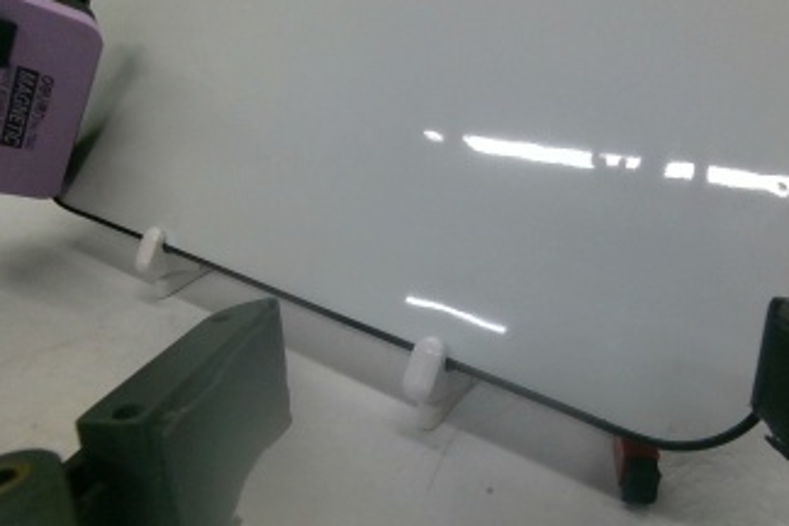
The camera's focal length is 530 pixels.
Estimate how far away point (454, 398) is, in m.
0.201
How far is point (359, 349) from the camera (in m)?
0.232
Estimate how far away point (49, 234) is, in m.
0.330
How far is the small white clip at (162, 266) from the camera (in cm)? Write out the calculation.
True size ≈ 2.7 cm
Edges: (140, 247), (183, 283)
Size in pixels = √((183 - 140)² + (283 - 247)²) = 56 px
Depth = focal length × true size / size in pixels = 530 × 2.7 / 56 = 25.6 cm
